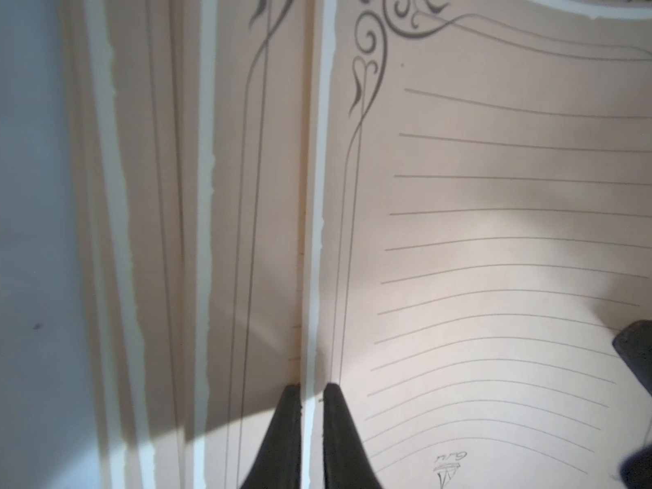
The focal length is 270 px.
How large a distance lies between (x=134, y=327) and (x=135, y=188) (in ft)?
0.110

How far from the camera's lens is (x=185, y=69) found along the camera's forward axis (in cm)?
5.9

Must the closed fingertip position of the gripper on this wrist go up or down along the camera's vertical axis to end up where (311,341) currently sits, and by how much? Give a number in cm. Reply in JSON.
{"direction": "up", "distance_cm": 1.9}

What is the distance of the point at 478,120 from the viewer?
9.3cm

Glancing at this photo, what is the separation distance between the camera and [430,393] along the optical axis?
12.9 centimetres

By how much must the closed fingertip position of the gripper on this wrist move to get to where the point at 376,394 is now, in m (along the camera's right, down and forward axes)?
(0.026, 0.008, 0.020)

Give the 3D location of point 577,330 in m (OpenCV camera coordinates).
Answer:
(0.116, 0.037, 0.133)

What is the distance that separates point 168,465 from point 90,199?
76 mm

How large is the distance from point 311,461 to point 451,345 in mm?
73

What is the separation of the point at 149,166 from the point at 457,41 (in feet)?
0.301

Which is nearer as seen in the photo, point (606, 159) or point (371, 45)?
point (371, 45)

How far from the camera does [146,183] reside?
6.1 centimetres

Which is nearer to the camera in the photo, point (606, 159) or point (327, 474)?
point (327, 474)

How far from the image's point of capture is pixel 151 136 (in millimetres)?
59

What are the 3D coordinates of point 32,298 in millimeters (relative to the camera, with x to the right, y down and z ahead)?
(-64, 11, 57)

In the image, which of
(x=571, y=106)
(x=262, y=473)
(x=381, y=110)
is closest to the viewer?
(x=262, y=473)

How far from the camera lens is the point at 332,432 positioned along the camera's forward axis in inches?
2.84

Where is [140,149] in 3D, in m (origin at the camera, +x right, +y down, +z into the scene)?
(-0.042, -0.020, 0.059)

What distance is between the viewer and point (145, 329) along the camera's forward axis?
0.228 ft

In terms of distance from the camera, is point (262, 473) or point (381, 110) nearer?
point (262, 473)

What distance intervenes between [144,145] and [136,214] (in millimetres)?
15

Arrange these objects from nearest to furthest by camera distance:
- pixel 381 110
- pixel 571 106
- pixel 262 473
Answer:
pixel 262 473
pixel 381 110
pixel 571 106

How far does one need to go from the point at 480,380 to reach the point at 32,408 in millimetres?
166

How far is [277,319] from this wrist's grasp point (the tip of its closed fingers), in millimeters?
31

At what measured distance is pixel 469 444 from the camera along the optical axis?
0.149 metres

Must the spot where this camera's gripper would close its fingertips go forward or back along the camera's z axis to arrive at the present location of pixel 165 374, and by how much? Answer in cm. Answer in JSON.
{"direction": "back", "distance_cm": 2.0}

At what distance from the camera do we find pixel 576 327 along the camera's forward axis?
0.434 feet
